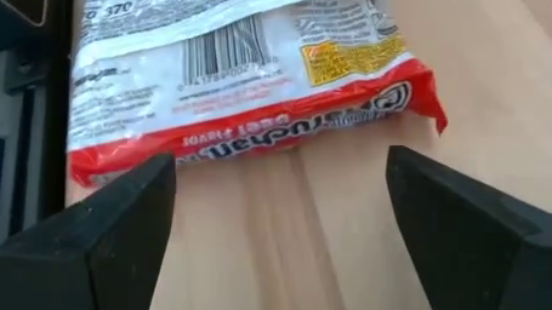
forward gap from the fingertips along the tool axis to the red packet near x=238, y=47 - 31 mm
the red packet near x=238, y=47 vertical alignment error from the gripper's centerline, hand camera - 27 mm up
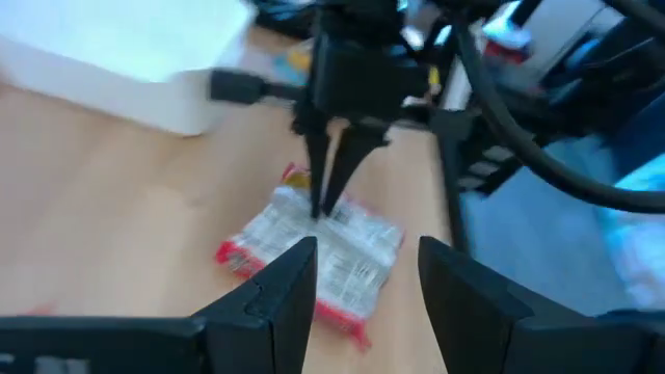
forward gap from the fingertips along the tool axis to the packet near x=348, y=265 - 140 mm
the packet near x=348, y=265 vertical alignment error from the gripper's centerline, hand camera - 95 mm down
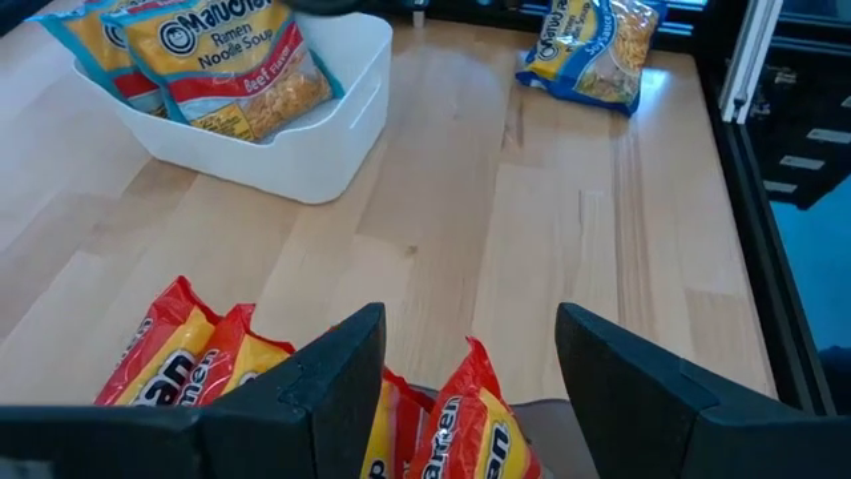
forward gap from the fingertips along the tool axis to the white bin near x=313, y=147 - 187 mm
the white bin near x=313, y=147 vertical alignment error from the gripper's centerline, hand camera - 19 mm up
